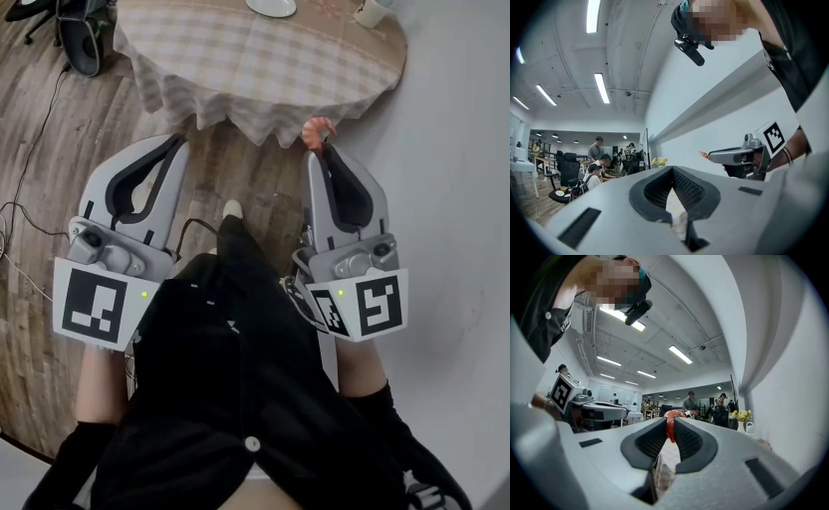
farther from viewpoint the surface at column 632, row 355 vs the surface at column 730, row 372: the surface at column 632, row 355
excess range of the surface at column 606, row 343 relative to the surface at column 616, row 336: 0.44 m
distance the surface at column 621, row 328 to the surface at column 606, row 343: 1.59 m
depth reading for the surface at column 633, row 411: 2.76 m
dist the surface at column 632, row 355 to the surface at column 621, row 356: 0.81 m
depth to the surface at column 621, row 356: 3.93 m
lens-to-surface at column 621, row 328 distance: 2.04 m
